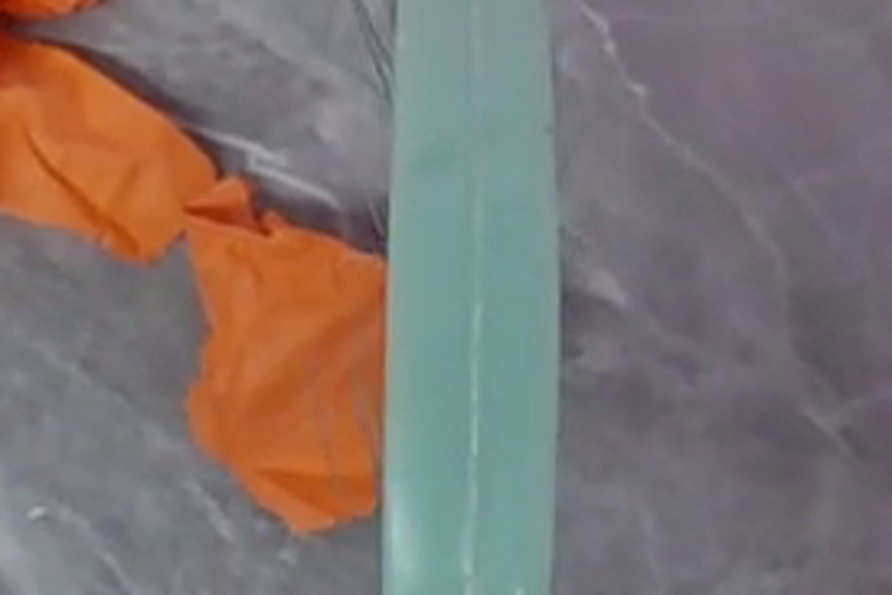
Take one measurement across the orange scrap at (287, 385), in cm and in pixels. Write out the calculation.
Real size ≈ 6.7 cm
Edges: (287, 223), (287, 524)
Apparent size = 524 - 223 = 301 px
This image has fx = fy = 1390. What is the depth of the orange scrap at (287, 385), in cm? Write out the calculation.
Distance = focal length * real size / apparent size = 1390 * 6.7 / 301 = 30.9 cm
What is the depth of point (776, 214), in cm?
31.9
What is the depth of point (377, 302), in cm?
30.3
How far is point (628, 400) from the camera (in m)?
0.309
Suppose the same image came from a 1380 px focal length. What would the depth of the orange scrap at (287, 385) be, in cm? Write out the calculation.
Distance = focal length * real size / apparent size = 1380 * 6.7 / 301 = 30.7 cm
